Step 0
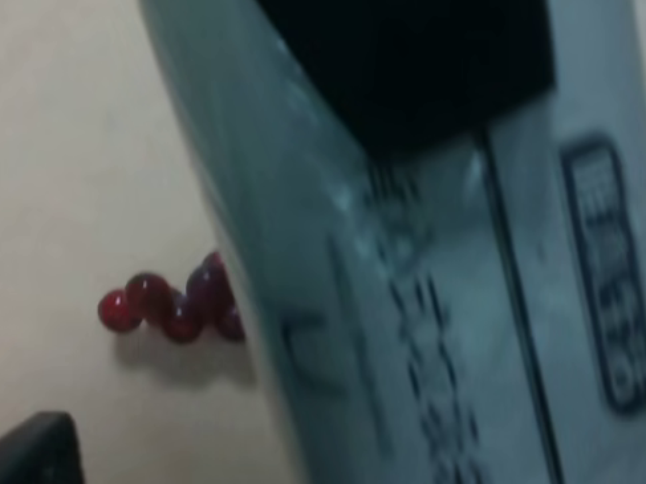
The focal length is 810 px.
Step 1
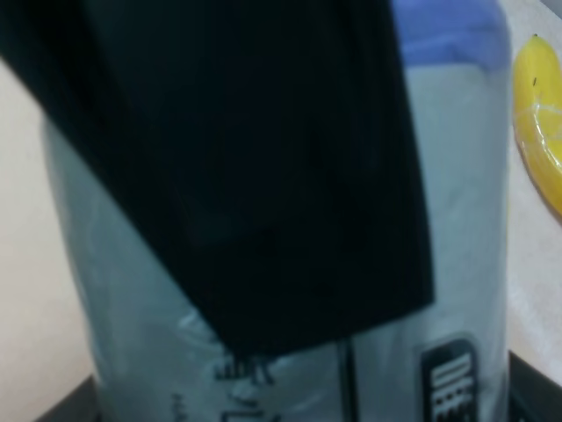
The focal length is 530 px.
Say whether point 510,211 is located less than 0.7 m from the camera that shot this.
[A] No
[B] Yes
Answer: [B] Yes
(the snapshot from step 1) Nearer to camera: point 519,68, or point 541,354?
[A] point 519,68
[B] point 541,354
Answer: [B] point 541,354
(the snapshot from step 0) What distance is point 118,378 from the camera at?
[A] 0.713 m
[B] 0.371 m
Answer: [B] 0.371 m
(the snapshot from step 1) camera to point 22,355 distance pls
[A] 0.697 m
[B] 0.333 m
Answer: [B] 0.333 m
